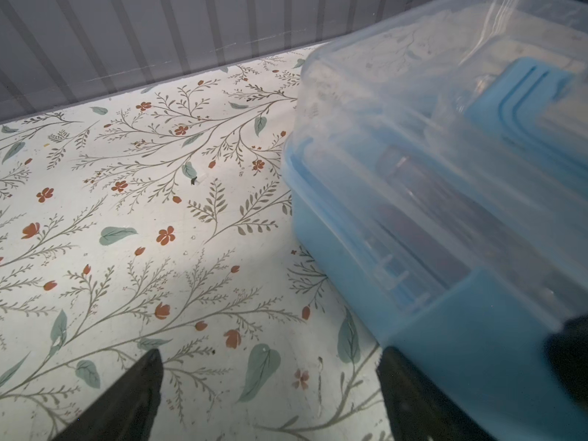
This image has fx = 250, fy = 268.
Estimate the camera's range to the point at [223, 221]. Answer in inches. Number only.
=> 8.4
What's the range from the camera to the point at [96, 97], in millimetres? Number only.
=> 313
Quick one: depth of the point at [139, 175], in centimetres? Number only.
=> 23.9
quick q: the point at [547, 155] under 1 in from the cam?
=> No.
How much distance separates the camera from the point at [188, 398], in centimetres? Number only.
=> 14.5
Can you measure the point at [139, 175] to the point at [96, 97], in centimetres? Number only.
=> 17.5
